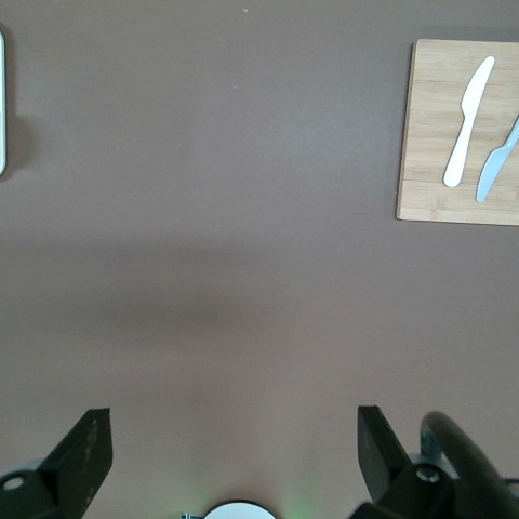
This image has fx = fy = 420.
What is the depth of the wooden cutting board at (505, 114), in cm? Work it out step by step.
Actual span ≈ 24.0 cm
Opposite edges: (501, 224), (508, 44)
Apparent span = √((508 - 501)² + (224 - 44)²) = 180 px
Distance from the camera = focal length × actual span / apparent span = 420 × 24.0 / 180 = 56.0 cm
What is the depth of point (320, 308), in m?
0.628
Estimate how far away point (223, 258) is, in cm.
61.8
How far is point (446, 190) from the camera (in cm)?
58.0
